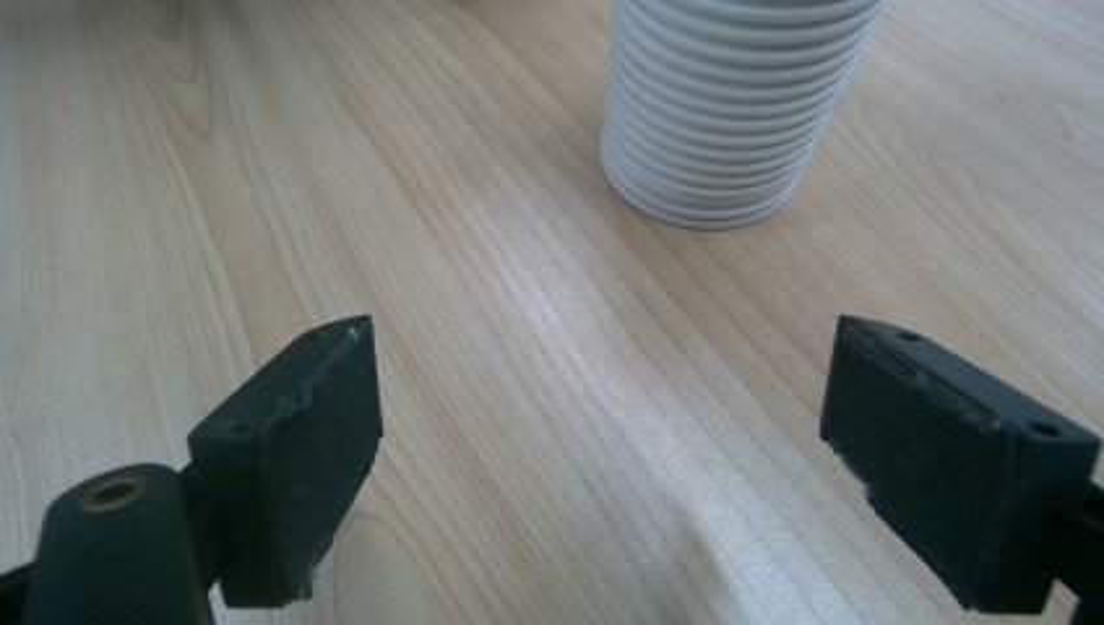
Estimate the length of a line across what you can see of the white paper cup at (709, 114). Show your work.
Actual size ≈ 6.7 cm
Endpoints: (607, 114), (829, 114)
Size in pixels = 829 − 607 = 222 px
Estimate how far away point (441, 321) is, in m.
0.177
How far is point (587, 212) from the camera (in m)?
0.199
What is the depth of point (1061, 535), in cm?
6.3
